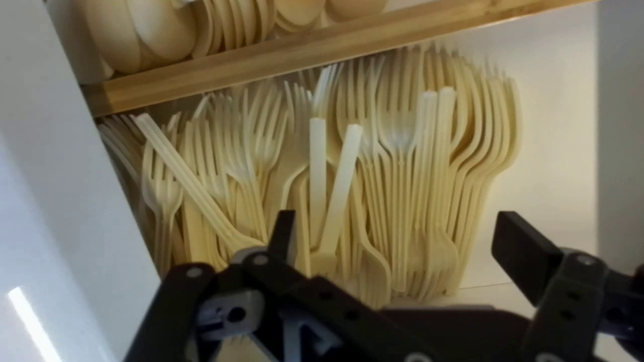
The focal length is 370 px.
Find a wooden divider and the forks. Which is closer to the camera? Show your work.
Wooden divider: pixel (322, 45), depth ≈ 17.0 cm
Forks: pixel (400, 151), depth ≈ 22.1 cm
Comparison: 17.0 < 22.1
Answer: wooden divider
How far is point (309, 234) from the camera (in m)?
0.256
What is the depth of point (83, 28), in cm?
19.2
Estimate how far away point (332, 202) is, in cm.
23.7
